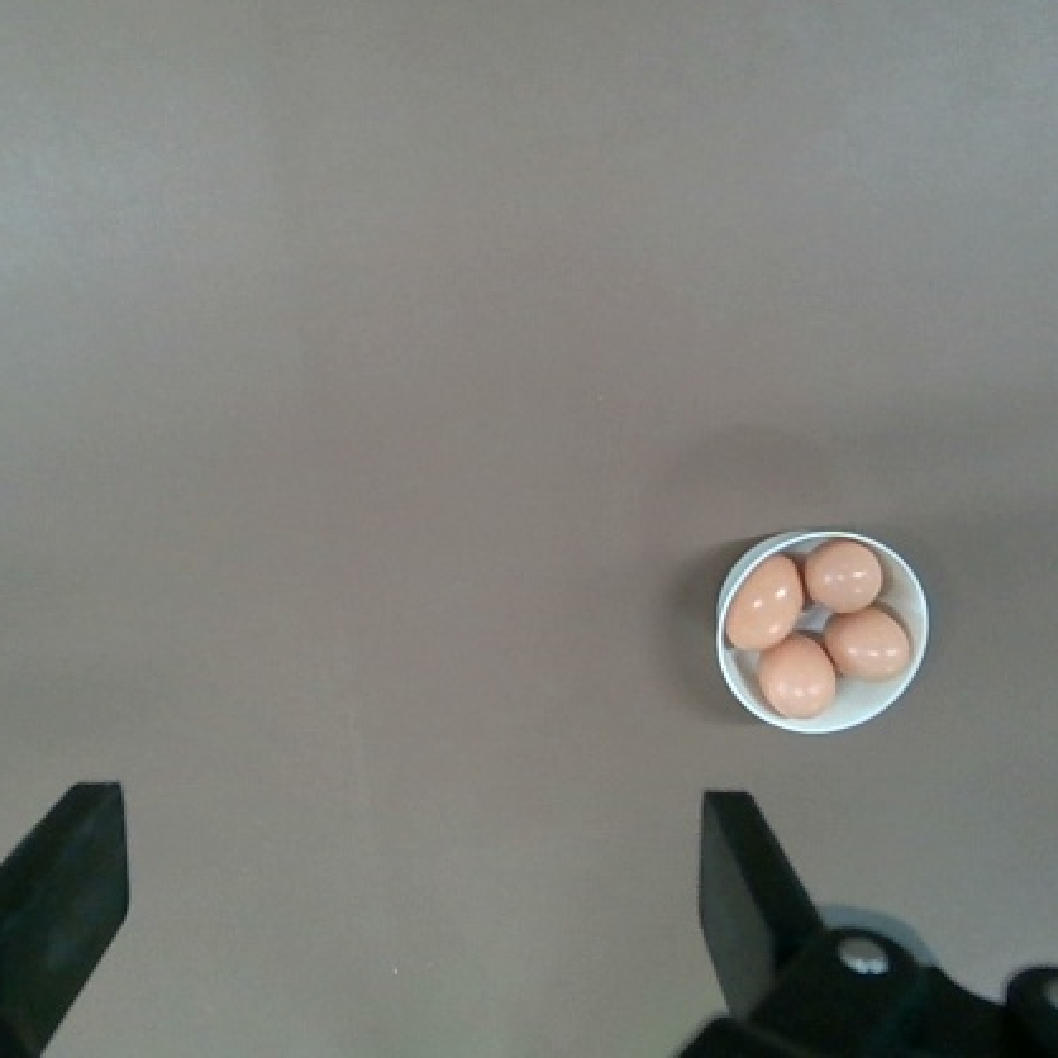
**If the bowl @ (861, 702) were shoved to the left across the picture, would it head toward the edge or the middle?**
the middle

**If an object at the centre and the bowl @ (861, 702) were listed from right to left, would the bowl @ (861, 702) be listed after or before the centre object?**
before

